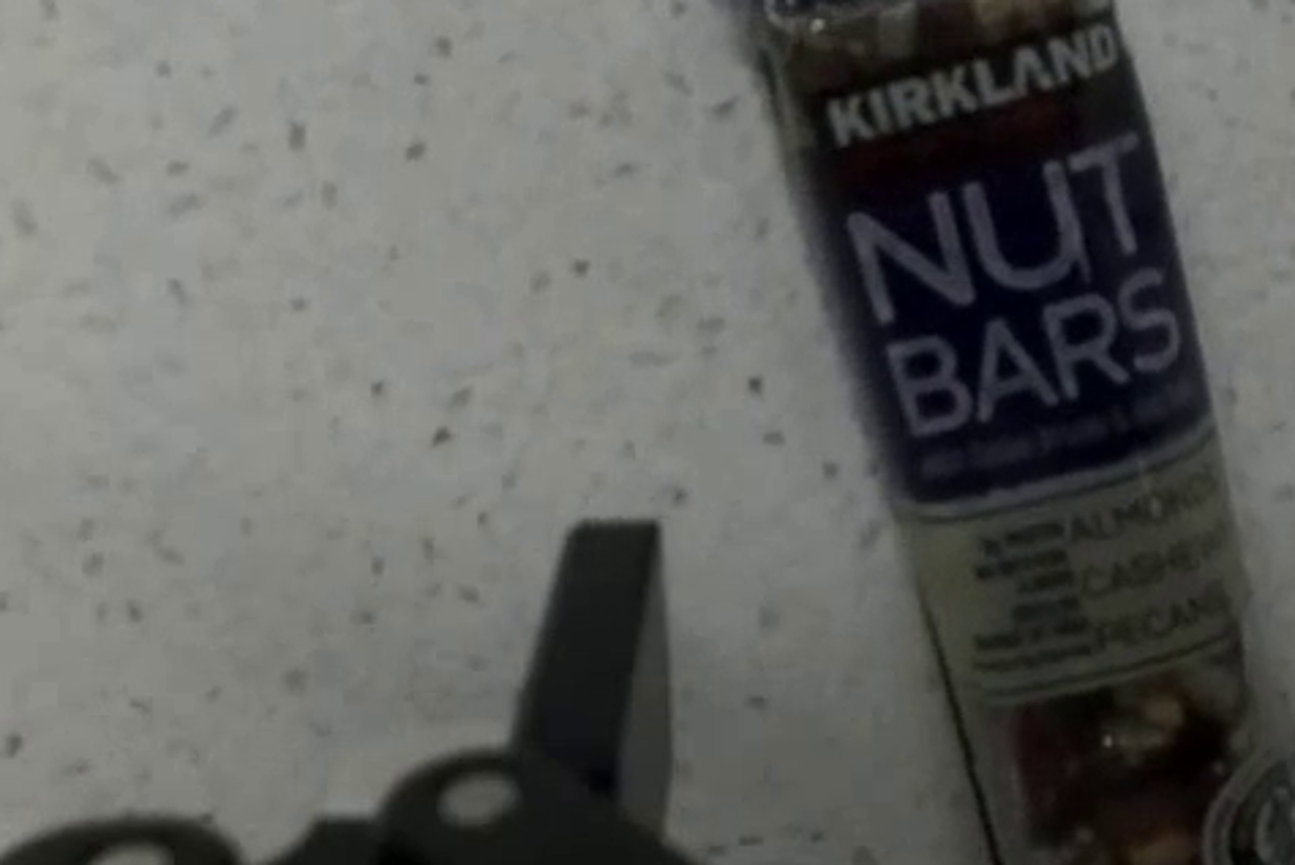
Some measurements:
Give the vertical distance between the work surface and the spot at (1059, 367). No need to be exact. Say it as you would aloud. Twenty millimetres.
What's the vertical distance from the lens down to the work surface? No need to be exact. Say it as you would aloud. Two hundred sixteen millimetres.
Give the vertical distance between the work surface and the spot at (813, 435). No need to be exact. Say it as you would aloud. Zero millimetres.
